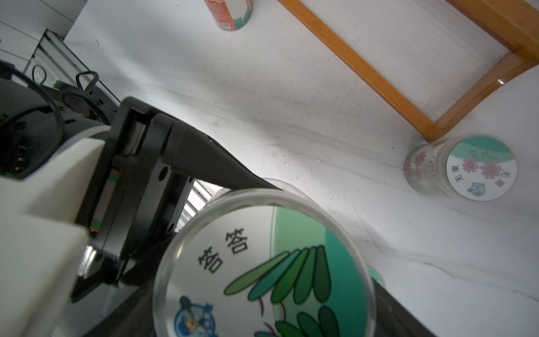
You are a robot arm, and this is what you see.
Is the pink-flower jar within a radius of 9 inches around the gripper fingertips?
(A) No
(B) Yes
(A) No
